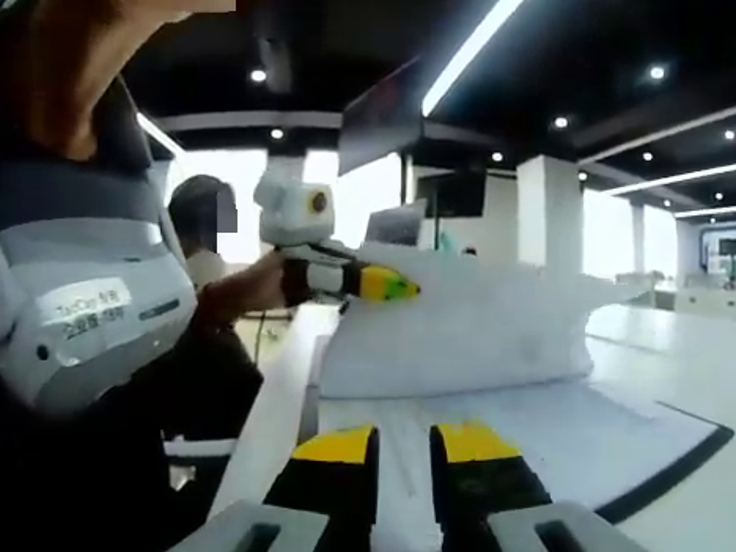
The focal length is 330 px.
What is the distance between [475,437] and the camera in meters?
0.098

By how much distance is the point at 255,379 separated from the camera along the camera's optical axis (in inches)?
13.60

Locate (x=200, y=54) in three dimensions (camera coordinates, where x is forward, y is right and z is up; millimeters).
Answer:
(2539, -1803, 2236)

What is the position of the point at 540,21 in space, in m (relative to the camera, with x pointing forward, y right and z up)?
(1.862, 1.347, 2.123)

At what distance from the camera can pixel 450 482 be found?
0.076 m

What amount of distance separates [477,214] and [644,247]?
4885 millimetres

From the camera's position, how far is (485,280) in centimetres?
29.4

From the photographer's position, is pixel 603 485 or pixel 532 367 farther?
pixel 532 367

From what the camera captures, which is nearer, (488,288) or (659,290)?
(488,288)

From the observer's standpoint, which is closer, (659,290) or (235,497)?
(235,497)

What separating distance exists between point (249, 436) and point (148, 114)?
502.4 centimetres

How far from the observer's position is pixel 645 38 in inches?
58.98

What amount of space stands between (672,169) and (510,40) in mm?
3947

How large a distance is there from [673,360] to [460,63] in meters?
2.768

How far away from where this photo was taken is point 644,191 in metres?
4.512

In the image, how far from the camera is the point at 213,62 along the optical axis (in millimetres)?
2710

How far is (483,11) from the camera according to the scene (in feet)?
6.302

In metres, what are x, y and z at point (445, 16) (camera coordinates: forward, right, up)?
(2.071, 0.572, 2.144)

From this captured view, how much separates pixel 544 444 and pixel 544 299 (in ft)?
0.488

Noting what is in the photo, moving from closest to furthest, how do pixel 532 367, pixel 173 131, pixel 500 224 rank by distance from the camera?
pixel 532 367 < pixel 173 131 < pixel 500 224

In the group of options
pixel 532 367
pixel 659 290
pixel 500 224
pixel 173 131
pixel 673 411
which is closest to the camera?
pixel 673 411

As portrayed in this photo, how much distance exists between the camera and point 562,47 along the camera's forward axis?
2.102 meters

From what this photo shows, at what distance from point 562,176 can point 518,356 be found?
16.381 feet
